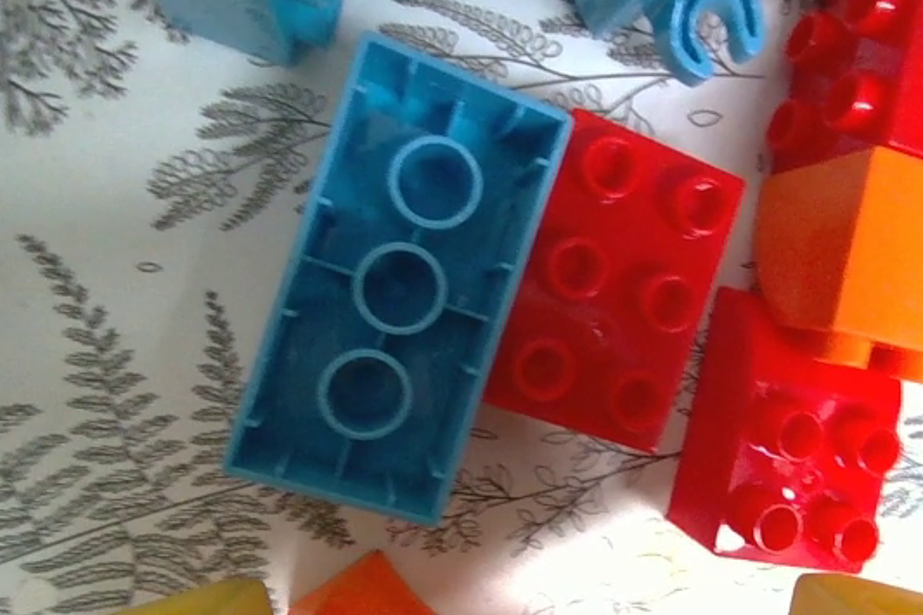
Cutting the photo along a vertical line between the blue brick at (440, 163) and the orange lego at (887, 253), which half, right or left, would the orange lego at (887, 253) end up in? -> right
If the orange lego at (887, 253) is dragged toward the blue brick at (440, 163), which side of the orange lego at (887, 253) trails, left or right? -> right
